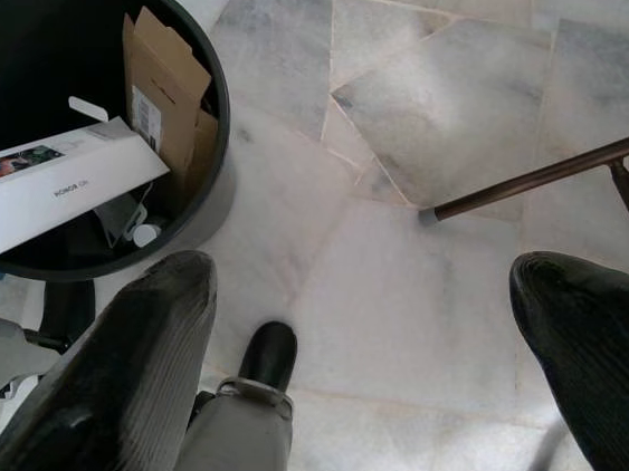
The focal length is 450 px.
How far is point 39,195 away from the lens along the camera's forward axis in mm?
445

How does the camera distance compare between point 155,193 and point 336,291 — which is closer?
point 155,193

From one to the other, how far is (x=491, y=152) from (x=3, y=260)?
0.654 m

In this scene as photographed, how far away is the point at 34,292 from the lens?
25.91 inches

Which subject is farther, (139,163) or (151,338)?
(139,163)

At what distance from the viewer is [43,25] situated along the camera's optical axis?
0.445 metres

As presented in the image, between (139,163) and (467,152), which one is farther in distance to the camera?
(467,152)

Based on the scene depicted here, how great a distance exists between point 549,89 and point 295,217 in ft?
1.468

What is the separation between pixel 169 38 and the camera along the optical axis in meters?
0.442

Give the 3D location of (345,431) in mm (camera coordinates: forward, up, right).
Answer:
(657, -283, 44)

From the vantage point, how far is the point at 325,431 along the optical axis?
65.5cm

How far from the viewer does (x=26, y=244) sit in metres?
0.456

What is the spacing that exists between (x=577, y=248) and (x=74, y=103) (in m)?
0.729

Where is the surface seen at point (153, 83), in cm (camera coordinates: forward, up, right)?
(47.5, 16.2, -17.1)

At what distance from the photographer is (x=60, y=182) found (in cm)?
46.5

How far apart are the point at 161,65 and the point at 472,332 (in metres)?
0.550

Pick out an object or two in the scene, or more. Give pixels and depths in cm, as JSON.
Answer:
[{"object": "brown cardboard box", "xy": [168, 94], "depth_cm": 46.9}]

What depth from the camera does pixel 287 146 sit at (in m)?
0.689
